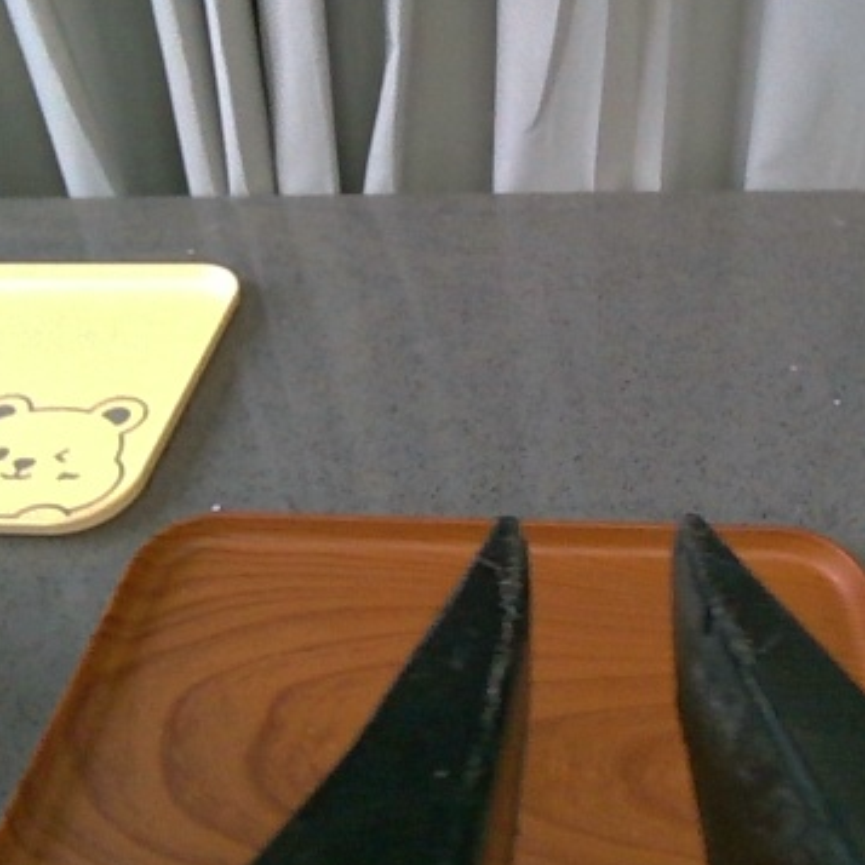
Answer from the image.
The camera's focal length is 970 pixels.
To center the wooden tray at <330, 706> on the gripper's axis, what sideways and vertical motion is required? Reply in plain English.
The gripper should go 7.8 centimeters left and 22.7 centimeters down.

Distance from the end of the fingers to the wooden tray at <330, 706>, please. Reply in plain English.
approx 28.8 centimeters

